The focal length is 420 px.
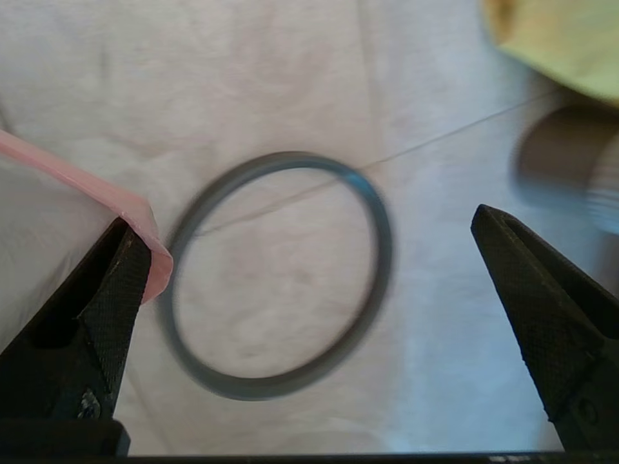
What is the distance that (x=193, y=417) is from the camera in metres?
0.409

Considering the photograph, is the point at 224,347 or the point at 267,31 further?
the point at 224,347

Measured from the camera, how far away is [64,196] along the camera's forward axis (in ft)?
0.862

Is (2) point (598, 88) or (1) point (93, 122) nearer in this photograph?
(1) point (93, 122)

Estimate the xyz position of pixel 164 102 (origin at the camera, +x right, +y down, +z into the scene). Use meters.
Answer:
(-0.113, -0.100, 0.315)

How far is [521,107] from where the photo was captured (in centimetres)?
53.9

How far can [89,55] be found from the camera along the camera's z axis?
277mm

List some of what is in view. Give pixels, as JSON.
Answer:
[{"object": "grey hoop", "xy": [386, 245]}]

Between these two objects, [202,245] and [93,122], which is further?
[202,245]

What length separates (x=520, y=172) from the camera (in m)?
0.558

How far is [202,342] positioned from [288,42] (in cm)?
28.4

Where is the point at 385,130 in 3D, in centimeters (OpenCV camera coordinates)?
(7.8, -10.5, 43.7)

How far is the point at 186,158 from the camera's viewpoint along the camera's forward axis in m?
0.337

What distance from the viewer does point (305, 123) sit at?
386 millimetres

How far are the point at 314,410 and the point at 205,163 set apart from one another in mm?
328

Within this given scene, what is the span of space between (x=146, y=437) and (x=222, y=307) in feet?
0.475

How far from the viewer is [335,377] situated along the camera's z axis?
19.92 inches

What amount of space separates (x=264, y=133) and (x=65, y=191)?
0.170 meters
